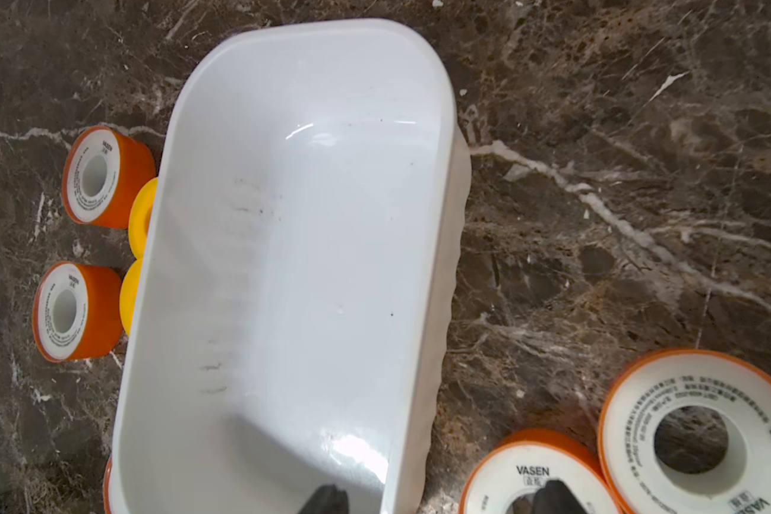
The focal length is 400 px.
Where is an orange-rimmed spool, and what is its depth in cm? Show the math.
Pixel: (110, 165)
Endpoints: (84, 223), (125, 135)
Size in pixels = √((125 − 84)² + (223 − 135)²) = 97 px
True size ≈ 7.1 cm
Depth = focal length × true size / size in pixels = 400 × 7.1 / 97 = 29.3 cm
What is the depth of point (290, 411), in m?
0.243
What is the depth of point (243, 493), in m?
0.226
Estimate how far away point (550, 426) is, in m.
0.194
